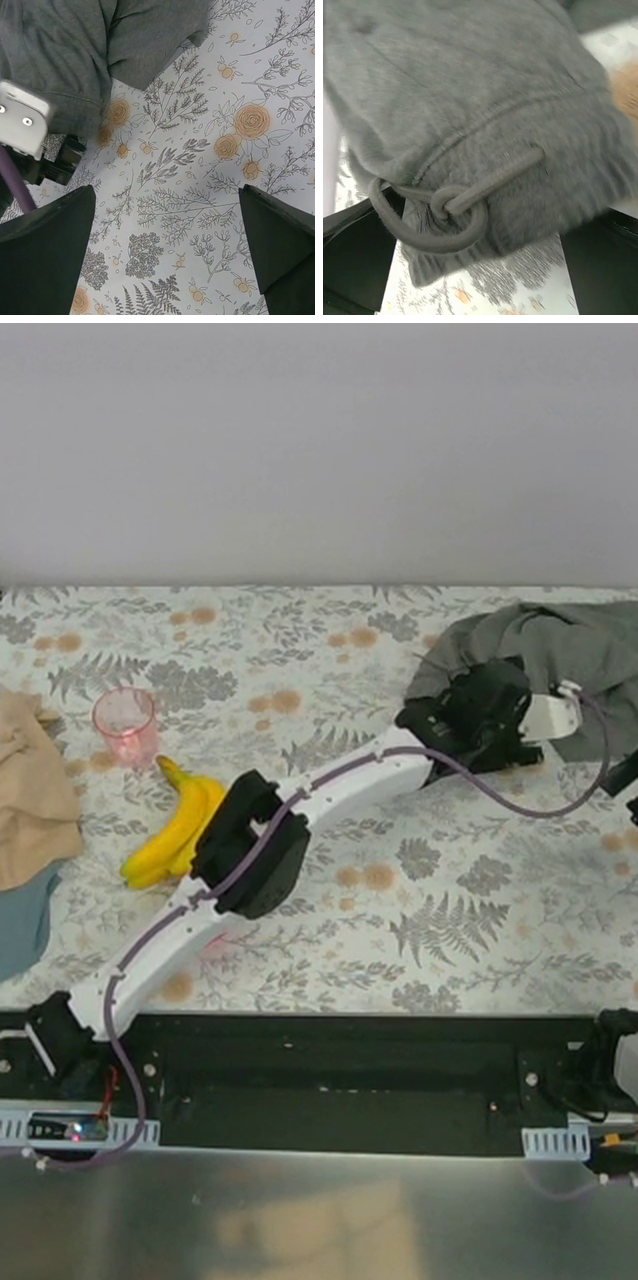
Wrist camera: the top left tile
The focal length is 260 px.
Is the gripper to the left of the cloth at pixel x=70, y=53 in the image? no
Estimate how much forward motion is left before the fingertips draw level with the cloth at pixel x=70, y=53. 21.1 cm
